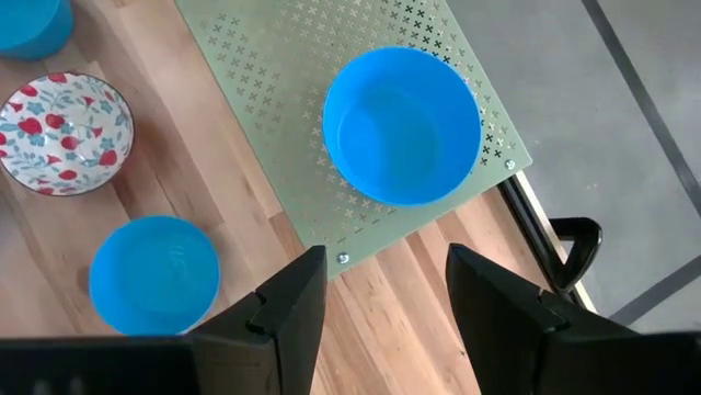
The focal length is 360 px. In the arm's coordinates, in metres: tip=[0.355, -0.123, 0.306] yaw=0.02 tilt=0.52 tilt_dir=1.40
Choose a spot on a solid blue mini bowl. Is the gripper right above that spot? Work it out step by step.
Solid blue mini bowl: at (154, 270)
Spot straight below the gripper: (344, 254)
Gap right in the image ≈ -0.195 m
Gap up in the image ≈ -0.018 m
Image right, in the arm's axes = (cos(yaw), sin(yaw)) = (cos(0.02), sin(0.02)) = (1.000, 0.020)
Image up, in the arm's axes = (-sin(yaw), cos(yaw)) = (-0.020, 1.000)
Move = gap right × image right + gap up × image up = -0.195 × (1.000, 0.020) + (-0.018) × (-0.020, 1.000) = (-0.195, -0.022) m
Goal = tip + move = (0.355, -0.123) + (-0.195, -0.022) = (0.160, -0.145) m
Distance to move = √((-0.195)² + (-0.022)²) = 0.196 m
Lined up (within 0.02 m)? 0.196 ≥ 0.02, so no
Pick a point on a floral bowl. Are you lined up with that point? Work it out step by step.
Floral bowl: at (67, 122)
Spot straight below the gripper: (344, 254)
Gap right in the image ≈ -0.289 m
Gap up in the image ≈ 0.137 m
Image right, in the arm's axes = (cos(yaw), sin(yaw)) = (cos(0.02), sin(0.02)) = (1.000, 0.020)
Image up, in the arm's axes = (-sin(yaw), cos(yaw)) = (-0.020, 1.000)
Move = gap right × image right + gap up × image up = -0.289 × (1.000, 0.020) + 0.137 × (-0.020, 1.000) = (-0.292, 0.131) m
Goal = tip + move = (0.355, -0.123) + (-0.292, 0.131) = (0.063, 0.008) m
Distance to move = √((-0.292)² + 0.131²) = 0.320 m
Lined up (within 0.02 m)? 0.320 ≥ 0.02, so no
